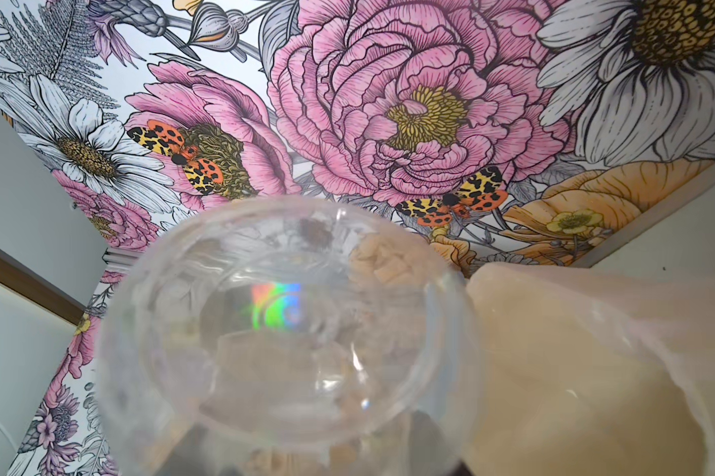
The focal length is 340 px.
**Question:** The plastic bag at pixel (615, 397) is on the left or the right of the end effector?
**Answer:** right

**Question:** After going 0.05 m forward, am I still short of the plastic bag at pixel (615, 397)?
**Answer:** yes

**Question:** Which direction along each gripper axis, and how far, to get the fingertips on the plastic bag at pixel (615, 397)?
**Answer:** 0.242 m to the right, 0.143 m down, 0.124 m forward

